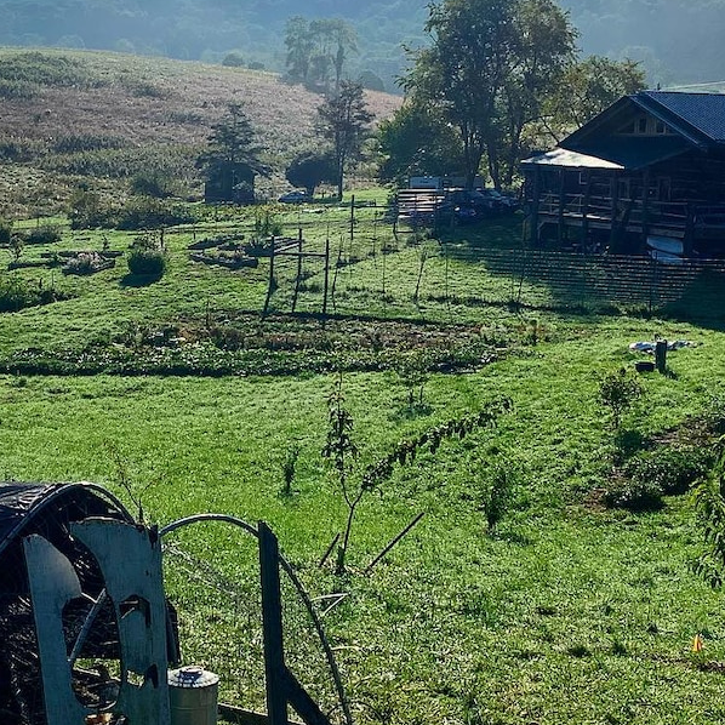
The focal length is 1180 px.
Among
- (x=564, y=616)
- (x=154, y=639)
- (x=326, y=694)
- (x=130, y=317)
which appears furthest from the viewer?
(x=130, y=317)

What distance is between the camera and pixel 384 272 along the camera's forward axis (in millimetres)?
44178

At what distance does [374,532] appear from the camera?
63.7 ft

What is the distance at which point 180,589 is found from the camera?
15.5 meters

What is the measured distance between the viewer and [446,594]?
16.1m

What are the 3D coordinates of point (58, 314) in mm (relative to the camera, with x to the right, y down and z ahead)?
(-10588, -1666, 40418)

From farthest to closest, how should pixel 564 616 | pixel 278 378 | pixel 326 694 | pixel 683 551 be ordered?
pixel 278 378 → pixel 683 551 → pixel 564 616 → pixel 326 694

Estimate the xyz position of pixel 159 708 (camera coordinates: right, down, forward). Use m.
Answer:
(-1.60, 2.70, 9.29)

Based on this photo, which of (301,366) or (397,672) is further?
(301,366)

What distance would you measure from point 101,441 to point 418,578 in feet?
36.3

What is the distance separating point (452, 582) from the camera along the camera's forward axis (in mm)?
16718

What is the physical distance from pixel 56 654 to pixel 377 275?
35313mm

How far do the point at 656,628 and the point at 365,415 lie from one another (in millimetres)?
13007

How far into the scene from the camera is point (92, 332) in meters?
37.7

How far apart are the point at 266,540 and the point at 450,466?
45.8 feet

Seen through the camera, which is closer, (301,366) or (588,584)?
(588,584)

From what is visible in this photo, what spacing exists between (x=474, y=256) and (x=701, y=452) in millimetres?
25084

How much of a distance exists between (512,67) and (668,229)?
25.7 meters

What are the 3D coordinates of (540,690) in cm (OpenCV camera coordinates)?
(179, 334, 1242)

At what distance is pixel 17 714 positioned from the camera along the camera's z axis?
1026cm

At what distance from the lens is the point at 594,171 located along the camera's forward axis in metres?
47.3

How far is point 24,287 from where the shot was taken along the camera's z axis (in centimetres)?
4370

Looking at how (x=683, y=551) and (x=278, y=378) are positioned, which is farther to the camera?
(x=278, y=378)
